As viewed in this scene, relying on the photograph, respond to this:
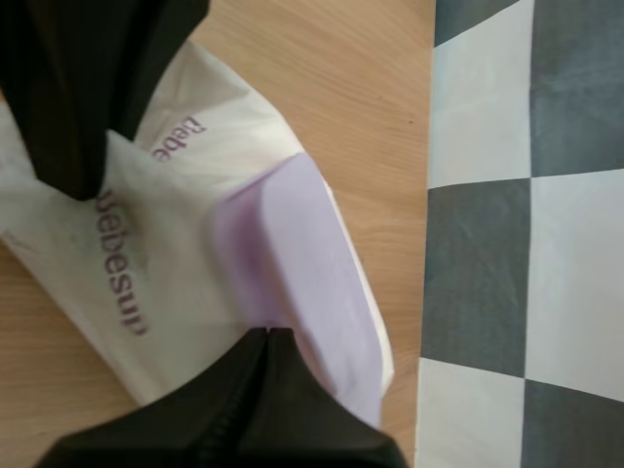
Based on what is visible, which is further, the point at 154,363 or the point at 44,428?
the point at 44,428

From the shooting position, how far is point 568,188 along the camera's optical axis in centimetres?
27.6

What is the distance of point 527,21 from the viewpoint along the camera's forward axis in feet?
1.016

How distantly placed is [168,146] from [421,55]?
1.020 ft

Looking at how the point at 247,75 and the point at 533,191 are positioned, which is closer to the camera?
the point at 247,75

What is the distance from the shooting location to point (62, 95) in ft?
0.314

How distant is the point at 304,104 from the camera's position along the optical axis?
0.869ft

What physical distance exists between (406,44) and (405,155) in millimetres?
106

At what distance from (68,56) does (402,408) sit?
332 millimetres

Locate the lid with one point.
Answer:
[312,253]

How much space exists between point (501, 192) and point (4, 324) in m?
0.333

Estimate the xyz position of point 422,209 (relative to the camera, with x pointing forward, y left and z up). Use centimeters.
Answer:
(35.6, -10.2, 2.7)

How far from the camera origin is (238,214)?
0.121m

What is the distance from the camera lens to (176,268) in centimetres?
11.9

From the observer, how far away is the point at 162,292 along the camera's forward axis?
12.1cm

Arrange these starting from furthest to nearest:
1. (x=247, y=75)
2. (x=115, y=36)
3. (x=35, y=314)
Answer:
1. (x=247, y=75)
2. (x=35, y=314)
3. (x=115, y=36)

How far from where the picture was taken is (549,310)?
10.82 inches

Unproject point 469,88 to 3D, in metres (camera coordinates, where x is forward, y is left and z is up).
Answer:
(0.344, -0.142, 0.137)
